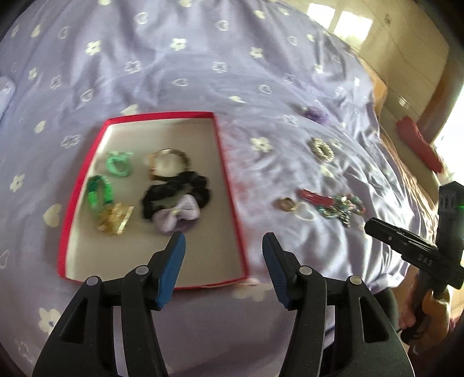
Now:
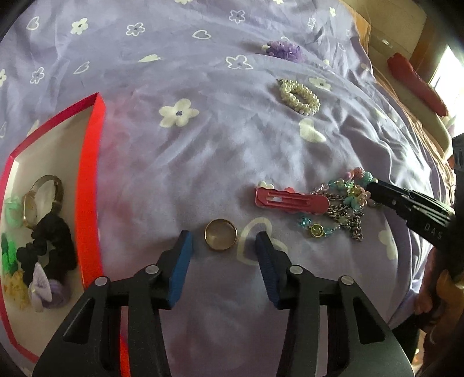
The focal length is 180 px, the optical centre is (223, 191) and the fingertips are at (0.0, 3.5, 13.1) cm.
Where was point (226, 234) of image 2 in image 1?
[290, 204]
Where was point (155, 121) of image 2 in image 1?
[249, 144]
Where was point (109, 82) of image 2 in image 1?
[209, 105]
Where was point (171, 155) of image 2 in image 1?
[261, 165]
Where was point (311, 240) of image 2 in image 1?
[324, 217]
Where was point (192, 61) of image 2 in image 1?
[264, 111]
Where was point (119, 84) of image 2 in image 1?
[219, 110]
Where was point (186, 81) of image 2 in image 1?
[263, 125]
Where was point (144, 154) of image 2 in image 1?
[246, 160]
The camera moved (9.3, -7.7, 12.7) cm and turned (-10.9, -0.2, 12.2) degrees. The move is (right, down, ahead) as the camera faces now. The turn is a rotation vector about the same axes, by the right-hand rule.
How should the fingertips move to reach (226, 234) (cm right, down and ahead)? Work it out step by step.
Match in image 1: (290, 204)
Lens distortion: small
Without the rotation = (290, 204) rotated by (10.9, 0.2, -12.2) degrees = (289, 155)
Disparity in y = 155 - 234 = -79 px
Pixels from centre = 155 - 191 = -36 px
Depth = (focal length * move down - pixels from centre * move ahead) / disparity = (180 * (-7.7) - (-36) * 12.7) / (-79) = (-1386 - (-457.2)) / (-79) = -928.8 / (-79) = 11.8 cm
Right of the camera = (x - centre x) * depth / focal length = (226 - 223) * 11.8 / 180 = 0.2 cm
Down from the camera = (y - centre y) * depth / focal length = (234 - 191) * 11.8 / 180 = 2.8 cm
From the fingertips = (right, down, depth) - fingertips = (0.2, 2.8, 11.8) - (0.0, 3.5, 13.1) = (0.2, -0.7, -1.3) cm
Between the fingers? yes
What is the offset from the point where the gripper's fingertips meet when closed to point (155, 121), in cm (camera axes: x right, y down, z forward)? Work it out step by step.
Match in image 1: (249, 144)
Lens distortion: too large to triangulate
Depth ~ 16.4 cm
Right of the camera ~ -7.0 cm
Down from the camera ~ -7.1 cm
From the fingertips = (right, down, depth) - fingertips = (-7.0, -7.1, 16.4) - (0.0, 3.5, 13.1) = (-7.0, -10.6, 3.3) cm
Between the fingers? no
